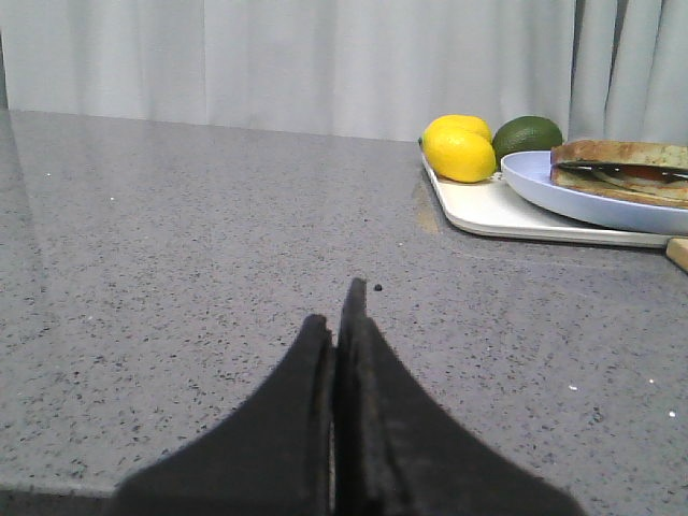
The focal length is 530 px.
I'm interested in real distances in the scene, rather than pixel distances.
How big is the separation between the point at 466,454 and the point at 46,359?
0.244m

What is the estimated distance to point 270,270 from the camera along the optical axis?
0.354m

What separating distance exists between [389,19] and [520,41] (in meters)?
0.180

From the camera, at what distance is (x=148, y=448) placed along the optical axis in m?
0.205

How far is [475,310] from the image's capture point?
32.0 cm

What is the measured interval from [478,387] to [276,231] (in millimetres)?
217

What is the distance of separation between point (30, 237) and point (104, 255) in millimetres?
65

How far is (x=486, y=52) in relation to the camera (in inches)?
28.49

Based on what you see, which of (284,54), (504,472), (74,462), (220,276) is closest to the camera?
(504,472)

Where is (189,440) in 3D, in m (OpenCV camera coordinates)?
(-0.062, 0.082, 0.211)

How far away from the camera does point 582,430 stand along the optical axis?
23.1 cm

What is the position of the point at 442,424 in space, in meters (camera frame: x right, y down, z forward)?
(0.014, 0.028, 0.077)

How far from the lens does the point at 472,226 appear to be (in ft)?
1.412

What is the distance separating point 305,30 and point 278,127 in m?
0.138

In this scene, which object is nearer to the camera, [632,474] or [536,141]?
[632,474]

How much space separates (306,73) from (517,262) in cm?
46.5

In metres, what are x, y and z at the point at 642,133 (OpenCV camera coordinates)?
(0.427, -0.144, 0.764)

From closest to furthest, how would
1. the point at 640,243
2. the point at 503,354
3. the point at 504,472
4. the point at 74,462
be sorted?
1. the point at 504,472
2. the point at 74,462
3. the point at 503,354
4. the point at 640,243

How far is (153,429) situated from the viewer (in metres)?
0.215

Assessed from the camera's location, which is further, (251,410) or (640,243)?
(640,243)

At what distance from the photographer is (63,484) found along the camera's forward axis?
0.188m

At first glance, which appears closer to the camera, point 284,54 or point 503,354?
point 503,354

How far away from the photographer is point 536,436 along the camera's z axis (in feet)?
0.740
